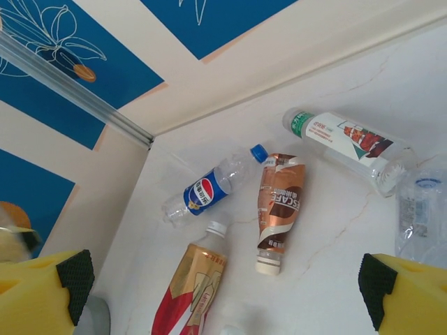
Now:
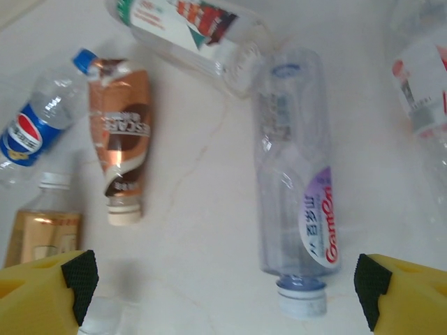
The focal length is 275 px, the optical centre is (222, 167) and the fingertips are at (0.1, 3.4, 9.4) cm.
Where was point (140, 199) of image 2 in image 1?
[280, 258]
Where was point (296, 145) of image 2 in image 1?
[432, 241]
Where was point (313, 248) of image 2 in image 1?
out of view
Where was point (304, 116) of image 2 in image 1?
[440, 220]
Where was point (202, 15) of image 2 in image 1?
[363, 137]
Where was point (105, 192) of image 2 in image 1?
[257, 244]
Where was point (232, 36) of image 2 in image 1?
[387, 154]
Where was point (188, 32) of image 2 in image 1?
[352, 146]
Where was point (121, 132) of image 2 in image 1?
[283, 203]
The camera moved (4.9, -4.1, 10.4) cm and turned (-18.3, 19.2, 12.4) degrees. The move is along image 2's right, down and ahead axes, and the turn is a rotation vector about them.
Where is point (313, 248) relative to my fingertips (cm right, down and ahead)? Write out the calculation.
In image 1: out of view, so can't triangulate
Depth ≈ 16.9 cm
Right of the camera = (x − centre x) × depth / focal length = (313 − 222) × 16.9 / 275 = 5.6 cm
Down from the camera = (y − centre y) × depth / focal length = (248 − 167) × 16.9 / 275 = 5.0 cm
Offset = (right, down, depth) − fingertips = (5.6, 5.0, 16.9) − (0.1, 3.4, 9.4) = (5.5, 1.6, 7.5) cm
If I closed now, would that point be between the fingertips? no
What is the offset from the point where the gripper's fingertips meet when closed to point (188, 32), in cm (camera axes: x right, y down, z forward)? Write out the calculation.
In image 1: (352, 146)
Lens distortion: small
With the camera's turn undone = (352, 146) rotated by (18.3, -19.2, -12.4) degrees = (241, 40)
Disparity in x = 241 − 188 = 53 px
Pixels from centre = 241 − 222 = 19 px
Depth = (focal length × move right − pixels from centre × move ahead) / disparity = (275 × 4.9 − 19 × 10.4) / 53 = (1347.5 − 197.6) / 53 = 1149.9 / 53 = 21.7 cm
Right of the camera = (x − centre x) × depth / focal length = (188 − 222) × 21.7 / 275 = -2.7 cm
Down from the camera = (y − centre y) × depth / focal length = (32 − 167) × 21.7 / 275 = -10.7 cm
Offset = (right, down, depth) − fingertips = (-2.7, -10.7, 21.7) − (0.1, 3.4, 9.4) = (-2.8, -14.1, 12.3) cm
If I closed now, would that point be between the fingertips? no
